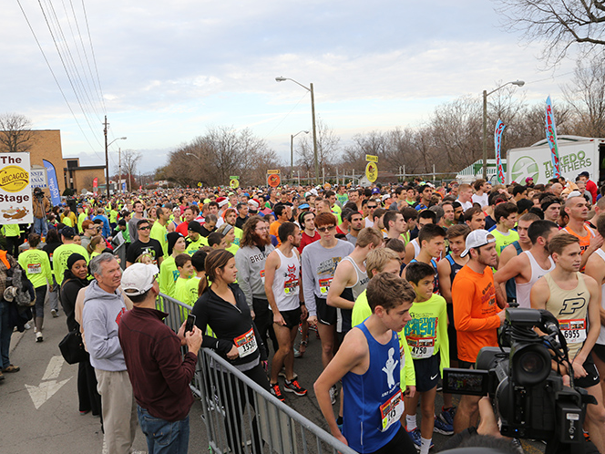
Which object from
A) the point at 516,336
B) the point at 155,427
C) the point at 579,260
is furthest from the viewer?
the point at 579,260

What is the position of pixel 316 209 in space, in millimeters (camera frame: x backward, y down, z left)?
(-10407, -433, -333)

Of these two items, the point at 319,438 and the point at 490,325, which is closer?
the point at 319,438

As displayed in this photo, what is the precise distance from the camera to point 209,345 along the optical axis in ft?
12.1

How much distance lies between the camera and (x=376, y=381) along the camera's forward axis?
2749mm

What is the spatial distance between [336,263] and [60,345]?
3203 mm

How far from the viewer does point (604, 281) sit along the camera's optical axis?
4.19 meters

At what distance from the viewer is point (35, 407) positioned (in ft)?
17.4

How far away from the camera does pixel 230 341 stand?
148 inches

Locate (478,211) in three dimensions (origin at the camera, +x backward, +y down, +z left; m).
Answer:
(-6.36, -0.23, -2.56)

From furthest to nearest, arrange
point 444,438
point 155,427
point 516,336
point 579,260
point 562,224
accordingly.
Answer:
point 562,224 → point 444,438 → point 579,260 → point 155,427 → point 516,336

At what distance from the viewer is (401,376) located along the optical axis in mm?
3267

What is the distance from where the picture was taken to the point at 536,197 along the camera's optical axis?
31.4 ft

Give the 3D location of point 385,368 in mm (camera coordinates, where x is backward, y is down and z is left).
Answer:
(-2794, 914, -535)

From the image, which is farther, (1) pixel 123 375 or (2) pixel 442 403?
(2) pixel 442 403

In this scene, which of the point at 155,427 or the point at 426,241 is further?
the point at 426,241

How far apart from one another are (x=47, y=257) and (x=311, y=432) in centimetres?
750

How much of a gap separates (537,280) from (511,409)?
285cm

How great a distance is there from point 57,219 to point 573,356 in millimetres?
16157

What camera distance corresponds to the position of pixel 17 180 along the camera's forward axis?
9522mm

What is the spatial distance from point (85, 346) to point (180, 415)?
1830mm

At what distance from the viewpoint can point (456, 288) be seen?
3.95 m

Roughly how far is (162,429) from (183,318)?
1.89 meters
